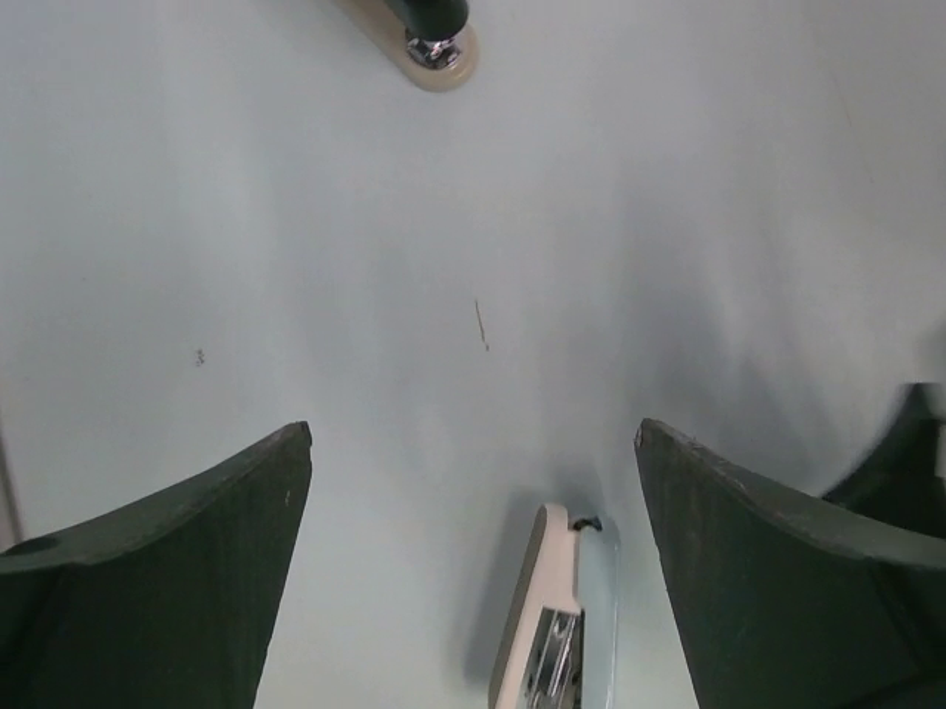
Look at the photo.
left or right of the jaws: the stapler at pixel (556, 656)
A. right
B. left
A
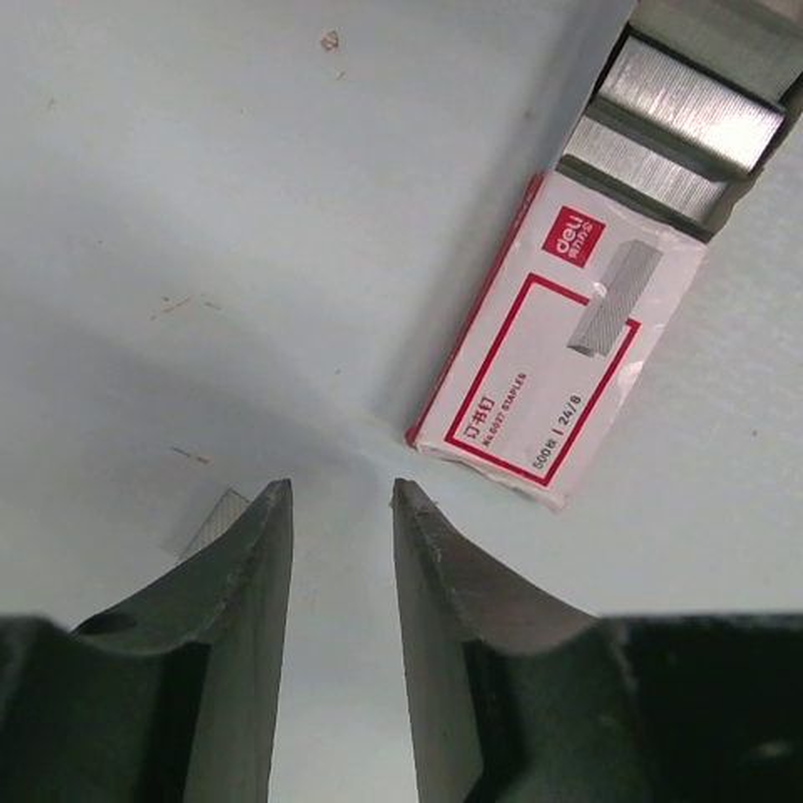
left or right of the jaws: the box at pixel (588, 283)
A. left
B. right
B
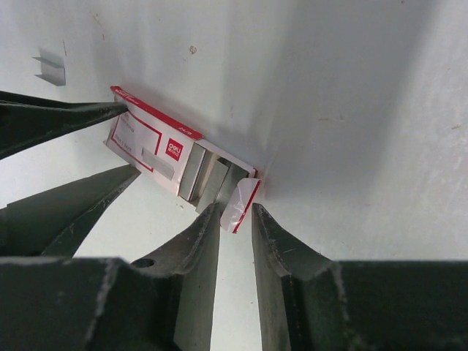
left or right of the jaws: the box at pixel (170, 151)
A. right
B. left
B
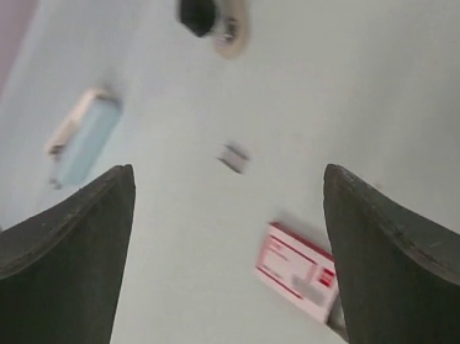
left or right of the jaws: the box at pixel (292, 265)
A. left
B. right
B
